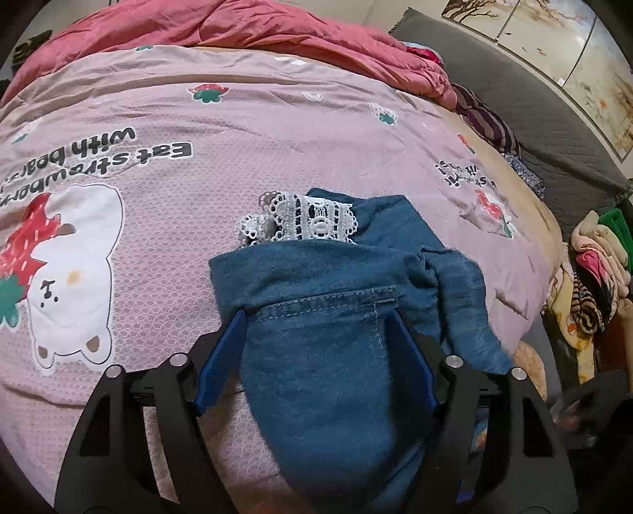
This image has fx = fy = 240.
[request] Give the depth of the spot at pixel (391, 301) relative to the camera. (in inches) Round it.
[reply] 4 inches.
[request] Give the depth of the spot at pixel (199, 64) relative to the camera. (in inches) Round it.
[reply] 11 inches.
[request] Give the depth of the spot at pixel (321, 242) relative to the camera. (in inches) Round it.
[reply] 5 inches.
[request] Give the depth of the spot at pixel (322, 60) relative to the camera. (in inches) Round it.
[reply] 23 inches.
